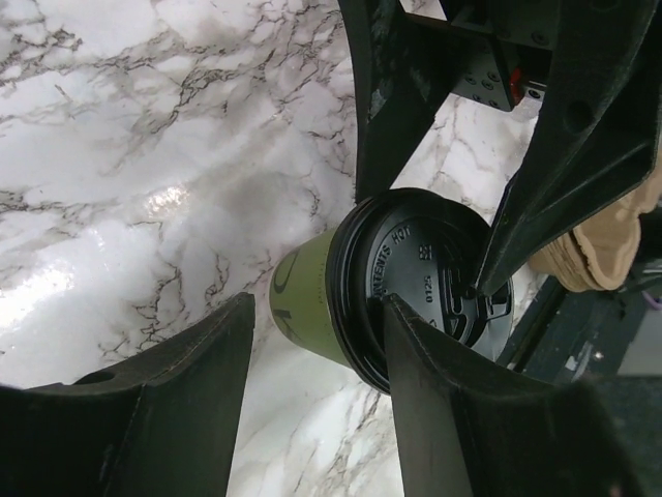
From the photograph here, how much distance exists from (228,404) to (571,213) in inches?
5.82

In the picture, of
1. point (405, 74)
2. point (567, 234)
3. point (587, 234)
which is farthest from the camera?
point (587, 234)

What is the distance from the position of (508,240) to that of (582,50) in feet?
0.218

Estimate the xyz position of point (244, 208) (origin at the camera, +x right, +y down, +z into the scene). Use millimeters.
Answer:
(-55, -28, 251)

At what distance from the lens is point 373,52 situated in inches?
6.74

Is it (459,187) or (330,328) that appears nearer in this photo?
(330,328)

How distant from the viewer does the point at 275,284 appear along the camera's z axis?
0.233 meters

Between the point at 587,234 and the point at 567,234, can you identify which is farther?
the point at 587,234

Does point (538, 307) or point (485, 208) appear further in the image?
point (538, 307)

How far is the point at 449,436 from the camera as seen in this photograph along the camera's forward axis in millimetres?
66

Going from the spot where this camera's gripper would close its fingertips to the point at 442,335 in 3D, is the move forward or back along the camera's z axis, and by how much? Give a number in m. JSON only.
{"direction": "back", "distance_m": 0.046}

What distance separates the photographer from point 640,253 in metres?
0.484

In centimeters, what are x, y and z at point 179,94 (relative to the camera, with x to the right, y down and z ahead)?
(-9.1, -9.3, 23.7)

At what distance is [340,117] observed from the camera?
29.6 centimetres

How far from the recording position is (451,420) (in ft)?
0.212

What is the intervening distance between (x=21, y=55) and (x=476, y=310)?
249 millimetres

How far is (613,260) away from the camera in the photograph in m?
0.354

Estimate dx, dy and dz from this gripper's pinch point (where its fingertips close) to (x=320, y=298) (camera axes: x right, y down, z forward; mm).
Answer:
(1, 0, 18)

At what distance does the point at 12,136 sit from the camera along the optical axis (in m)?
0.194

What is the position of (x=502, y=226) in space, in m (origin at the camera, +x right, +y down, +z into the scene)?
(0.063, -0.010, 0.151)

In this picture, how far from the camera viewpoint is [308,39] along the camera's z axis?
0.290 metres

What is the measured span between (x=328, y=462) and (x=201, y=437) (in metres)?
0.194

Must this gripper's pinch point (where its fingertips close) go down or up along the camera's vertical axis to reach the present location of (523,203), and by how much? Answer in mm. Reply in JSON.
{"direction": "up", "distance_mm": 36}

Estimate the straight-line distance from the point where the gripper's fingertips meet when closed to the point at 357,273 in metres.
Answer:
0.019

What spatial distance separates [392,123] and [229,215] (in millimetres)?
111

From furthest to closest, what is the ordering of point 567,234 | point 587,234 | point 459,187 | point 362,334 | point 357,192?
1. point 587,234
2. point 459,187
3. point 567,234
4. point 357,192
5. point 362,334
